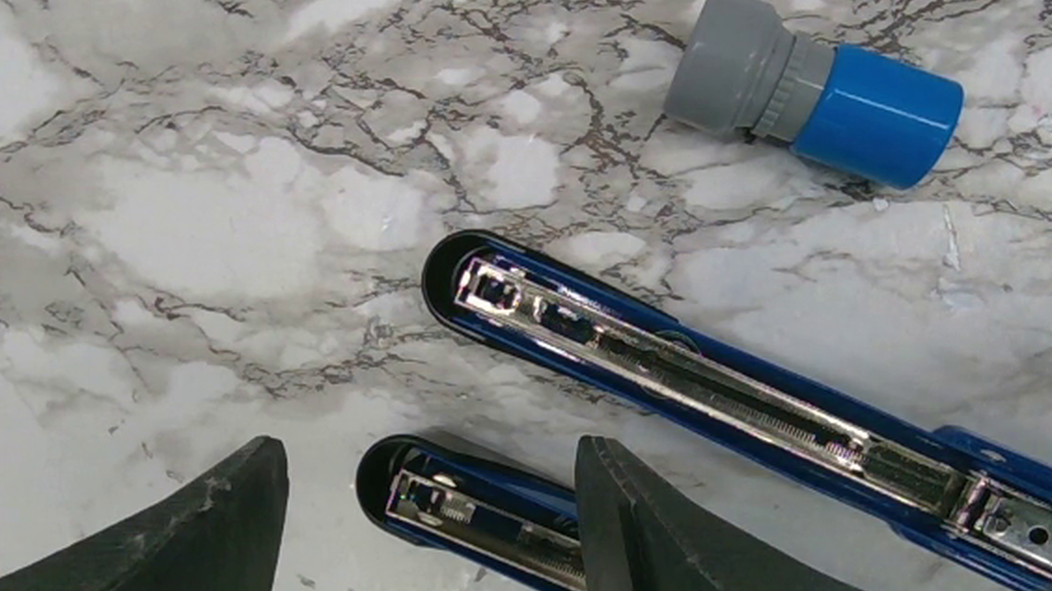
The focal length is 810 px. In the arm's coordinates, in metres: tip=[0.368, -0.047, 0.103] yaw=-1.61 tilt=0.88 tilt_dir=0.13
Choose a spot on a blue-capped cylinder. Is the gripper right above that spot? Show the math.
Blue-capped cylinder: at (864, 110)
Where the gripper would land: (504, 415)
Offset right in the image ≈ 0.089 m
Offset up in the image ≈ 0.075 m
Image right, in the arm's axes = (cos(yaw), sin(yaw)) = (cos(-1.61), sin(-1.61)) = (-0.039, -0.999)
Image up, in the arm's axes = (-sin(yaw), cos(yaw)) = (0.999, -0.039)
Move = offset right × image right + offset up × image up = 0.089 × (-0.039, -0.999) + 0.075 × (0.999, -0.039) = (0.071, -0.092) m
Target = tip + move = (0.368, -0.047) + (0.071, -0.092) = (0.439, -0.139) m
Distance to move = √(0.071² + (-0.092)²) = 0.116 m
Lined up (within 0.02 m)? 0.116 ≥ 0.02, so no
